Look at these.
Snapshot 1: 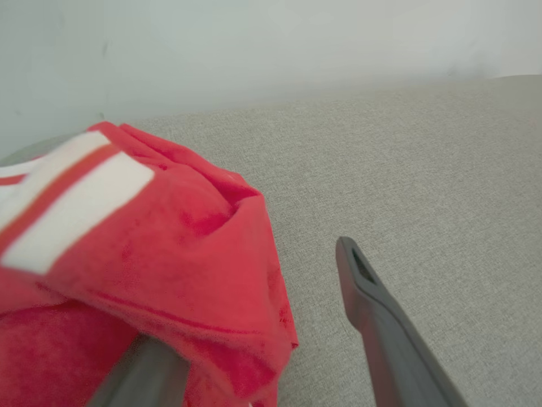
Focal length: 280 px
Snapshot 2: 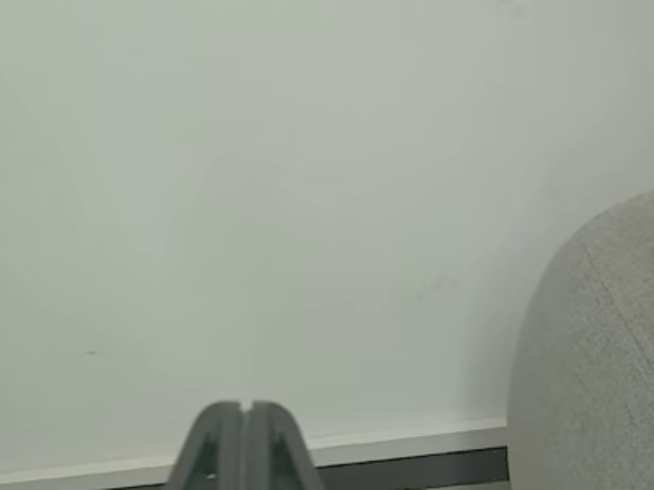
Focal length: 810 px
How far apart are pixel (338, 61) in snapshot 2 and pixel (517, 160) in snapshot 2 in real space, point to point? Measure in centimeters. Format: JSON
{"result_cm": 15.0}
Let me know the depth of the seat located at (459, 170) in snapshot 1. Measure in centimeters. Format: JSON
{"result_cm": 28.3}
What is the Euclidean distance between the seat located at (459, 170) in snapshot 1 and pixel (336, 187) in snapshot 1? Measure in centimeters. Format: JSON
{"result_cm": 14.9}
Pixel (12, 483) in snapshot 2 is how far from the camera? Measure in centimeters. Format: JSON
{"result_cm": 73.9}
